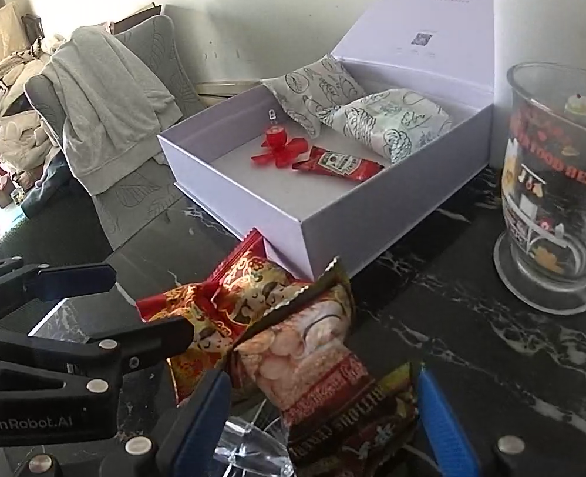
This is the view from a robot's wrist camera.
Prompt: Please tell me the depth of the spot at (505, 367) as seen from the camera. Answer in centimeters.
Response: 15.0 cm.

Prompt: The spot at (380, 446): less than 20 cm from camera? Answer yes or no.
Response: Yes.

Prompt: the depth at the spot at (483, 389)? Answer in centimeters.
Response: 14.5 cm.

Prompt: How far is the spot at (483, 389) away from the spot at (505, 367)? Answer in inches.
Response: 0.7 in.

